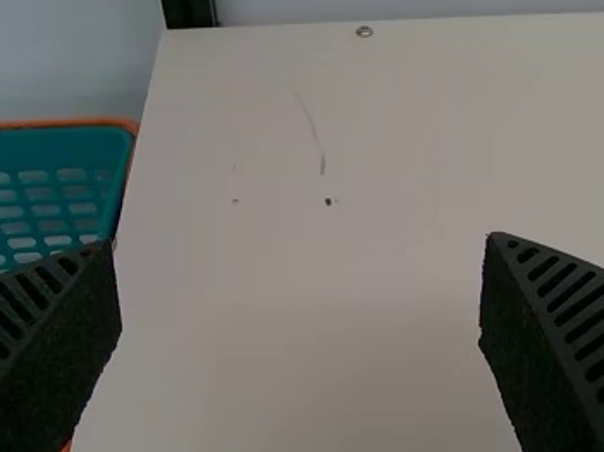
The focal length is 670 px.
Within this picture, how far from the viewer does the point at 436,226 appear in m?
0.401

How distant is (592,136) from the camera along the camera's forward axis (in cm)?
45.3

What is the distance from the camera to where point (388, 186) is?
427mm

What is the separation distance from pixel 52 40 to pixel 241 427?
455 mm

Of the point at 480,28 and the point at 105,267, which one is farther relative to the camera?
the point at 480,28

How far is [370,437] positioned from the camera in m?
0.312

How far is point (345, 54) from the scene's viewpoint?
531 mm

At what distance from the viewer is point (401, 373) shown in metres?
0.334

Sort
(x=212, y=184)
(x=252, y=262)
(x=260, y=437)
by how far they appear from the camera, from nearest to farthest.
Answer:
(x=260, y=437)
(x=252, y=262)
(x=212, y=184)

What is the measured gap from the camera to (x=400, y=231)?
399 millimetres

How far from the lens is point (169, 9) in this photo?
1.859 feet

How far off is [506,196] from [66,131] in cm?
36.7

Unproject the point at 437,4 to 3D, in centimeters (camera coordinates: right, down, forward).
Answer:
(12.4, -20.2, 61.2)

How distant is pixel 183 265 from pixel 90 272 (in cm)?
26.7

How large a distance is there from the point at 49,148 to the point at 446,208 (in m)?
0.354

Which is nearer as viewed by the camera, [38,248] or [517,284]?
[517,284]

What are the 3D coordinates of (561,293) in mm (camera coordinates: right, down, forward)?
(42, 11, 107)

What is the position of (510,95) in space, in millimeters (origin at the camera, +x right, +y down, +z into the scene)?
(153, -96, 487)

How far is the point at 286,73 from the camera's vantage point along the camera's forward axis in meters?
0.517

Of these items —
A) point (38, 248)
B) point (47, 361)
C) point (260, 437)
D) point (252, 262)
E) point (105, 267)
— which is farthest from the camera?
point (38, 248)

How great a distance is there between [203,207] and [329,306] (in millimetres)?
109

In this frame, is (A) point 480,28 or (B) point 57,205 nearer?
(A) point 480,28

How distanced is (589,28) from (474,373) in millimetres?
357
